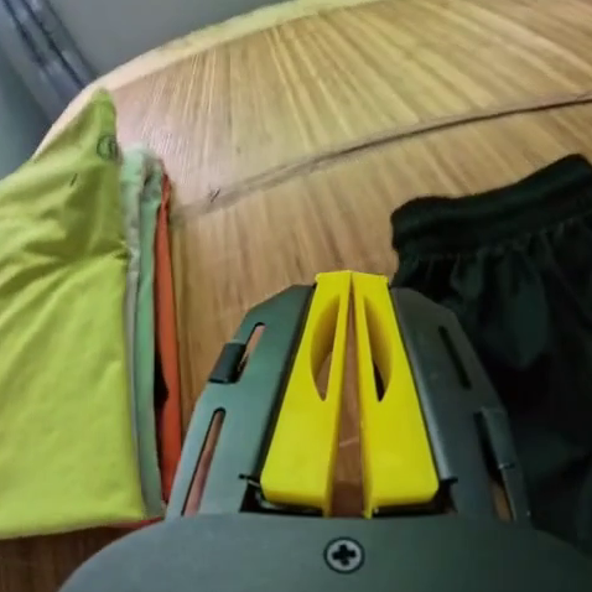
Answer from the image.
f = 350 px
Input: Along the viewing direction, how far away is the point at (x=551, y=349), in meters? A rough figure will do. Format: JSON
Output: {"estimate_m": 0.18}
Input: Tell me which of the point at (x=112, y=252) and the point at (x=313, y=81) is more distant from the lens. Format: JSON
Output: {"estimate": "point at (x=313, y=81)"}
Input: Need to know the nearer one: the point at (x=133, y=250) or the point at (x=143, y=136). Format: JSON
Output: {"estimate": "point at (x=133, y=250)"}
